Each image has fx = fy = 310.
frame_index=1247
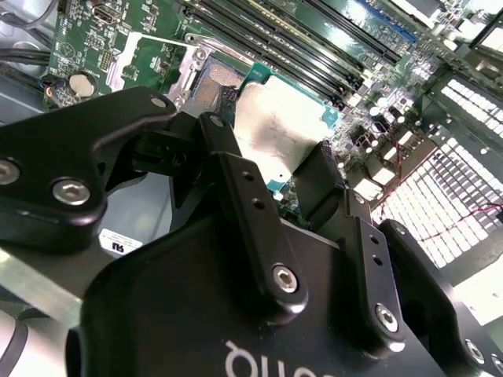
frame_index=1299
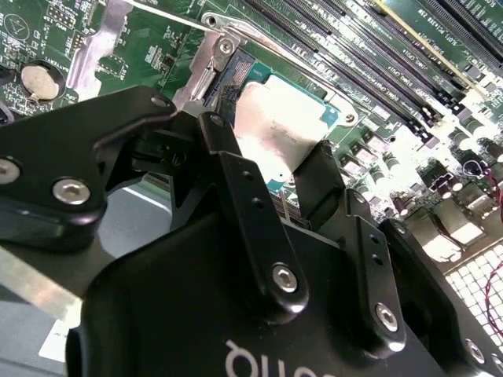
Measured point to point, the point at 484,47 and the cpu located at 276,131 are 11.6 cm apart.
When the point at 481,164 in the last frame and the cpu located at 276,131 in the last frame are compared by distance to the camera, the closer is the cpu located at 276,131 in the last frame.
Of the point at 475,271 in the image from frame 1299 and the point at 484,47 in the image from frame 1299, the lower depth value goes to the point at 484,47 in the image from frame 1299.
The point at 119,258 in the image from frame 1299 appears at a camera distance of 6.5 cm.
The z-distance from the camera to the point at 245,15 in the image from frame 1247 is 23.0 cm.
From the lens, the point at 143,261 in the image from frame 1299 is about 6.4 cm away.
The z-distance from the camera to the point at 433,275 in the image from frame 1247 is 10.6 cm.
